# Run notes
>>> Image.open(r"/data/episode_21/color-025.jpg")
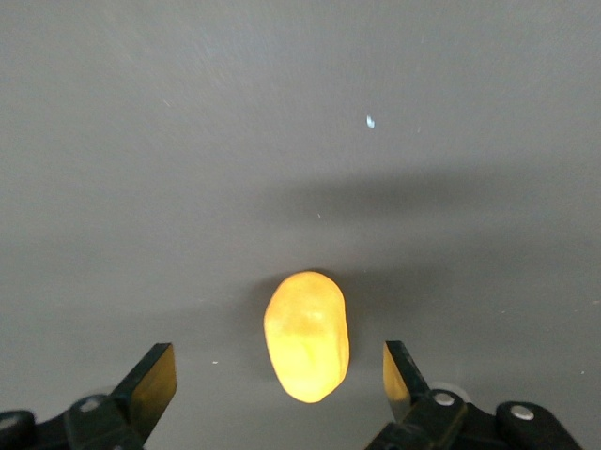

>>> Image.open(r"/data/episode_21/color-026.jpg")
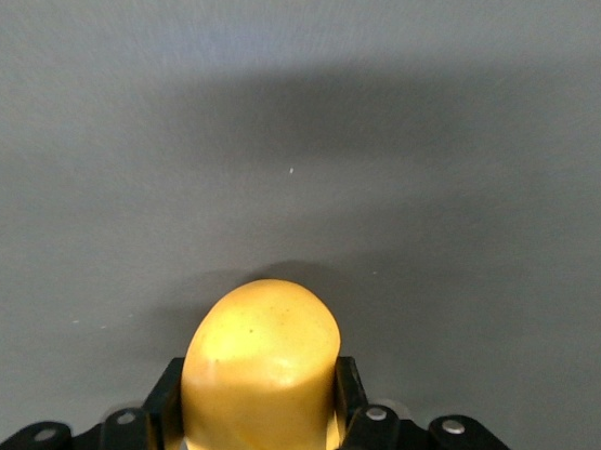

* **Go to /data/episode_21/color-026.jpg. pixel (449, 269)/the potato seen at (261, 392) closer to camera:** the potato seen at (261, 392)
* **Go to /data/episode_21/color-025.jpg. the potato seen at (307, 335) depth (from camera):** 23.3 centimeters
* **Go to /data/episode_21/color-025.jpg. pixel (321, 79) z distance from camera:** 24.1 centimeters
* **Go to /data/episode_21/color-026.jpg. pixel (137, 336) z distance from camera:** 18.1 centimeters
